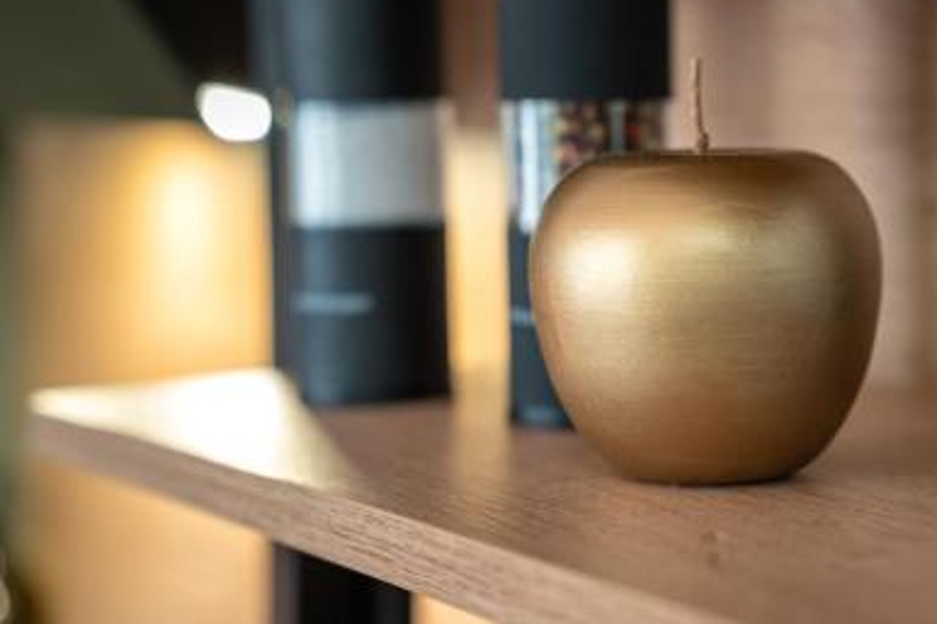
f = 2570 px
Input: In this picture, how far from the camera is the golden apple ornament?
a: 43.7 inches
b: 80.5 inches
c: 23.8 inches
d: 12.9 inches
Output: c
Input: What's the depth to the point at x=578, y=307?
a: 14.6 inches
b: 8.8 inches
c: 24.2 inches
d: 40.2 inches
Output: c
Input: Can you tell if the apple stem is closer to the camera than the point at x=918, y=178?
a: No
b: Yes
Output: b
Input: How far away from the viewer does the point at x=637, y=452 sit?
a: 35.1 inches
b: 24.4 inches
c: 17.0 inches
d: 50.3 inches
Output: b
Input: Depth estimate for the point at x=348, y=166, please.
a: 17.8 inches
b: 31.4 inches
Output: b
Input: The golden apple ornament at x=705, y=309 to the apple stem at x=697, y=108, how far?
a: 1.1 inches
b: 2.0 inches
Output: b
